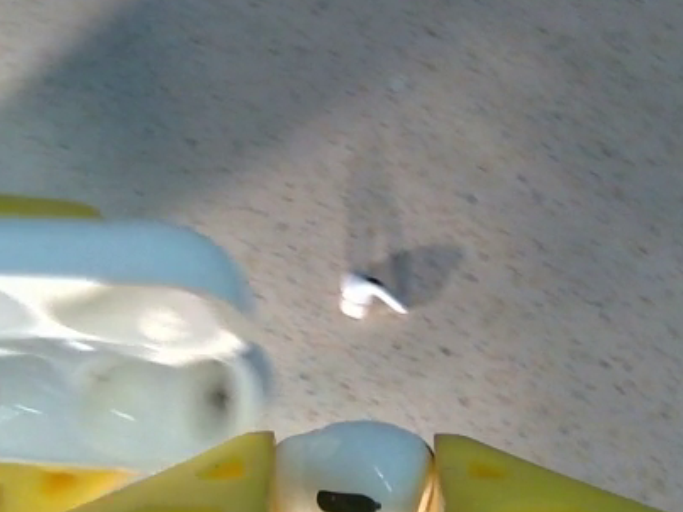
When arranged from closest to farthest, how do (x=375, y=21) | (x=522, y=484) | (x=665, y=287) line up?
(x=522, y=484), (x=665, y=287), (x=375, y=21)

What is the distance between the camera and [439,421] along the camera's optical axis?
0.31m

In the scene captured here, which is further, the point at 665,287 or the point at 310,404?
the point at 310,404

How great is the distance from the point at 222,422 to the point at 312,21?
0.29 m

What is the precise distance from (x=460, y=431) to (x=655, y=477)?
0.277ft

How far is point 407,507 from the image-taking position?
0.09m

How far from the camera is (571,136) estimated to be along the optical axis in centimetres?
31.6

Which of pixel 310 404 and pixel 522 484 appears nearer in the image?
pixel 522 484

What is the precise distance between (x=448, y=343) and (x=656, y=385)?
0.09 metres

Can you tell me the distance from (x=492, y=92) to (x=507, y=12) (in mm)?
44

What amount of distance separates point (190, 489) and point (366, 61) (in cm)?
30.2

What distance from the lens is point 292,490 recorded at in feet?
0.28

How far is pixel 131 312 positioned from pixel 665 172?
0.920 ft

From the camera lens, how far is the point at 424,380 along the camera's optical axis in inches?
12.47

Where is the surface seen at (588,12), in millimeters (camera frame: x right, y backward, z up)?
(123, -322, 121)

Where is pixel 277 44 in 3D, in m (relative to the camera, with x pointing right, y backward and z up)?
(-0.035, -0.362, 0.117)

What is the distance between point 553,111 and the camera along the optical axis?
1.050 feet

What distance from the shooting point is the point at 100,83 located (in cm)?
38.6

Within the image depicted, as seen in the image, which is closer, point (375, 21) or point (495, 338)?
point (495, 338)

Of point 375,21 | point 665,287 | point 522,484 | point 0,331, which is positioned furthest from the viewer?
point 375,21

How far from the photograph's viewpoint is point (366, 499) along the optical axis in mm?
84

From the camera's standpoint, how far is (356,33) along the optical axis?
35.1 centimetres

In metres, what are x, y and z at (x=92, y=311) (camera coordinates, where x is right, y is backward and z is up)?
(-0.035, -0.094, -0.008)
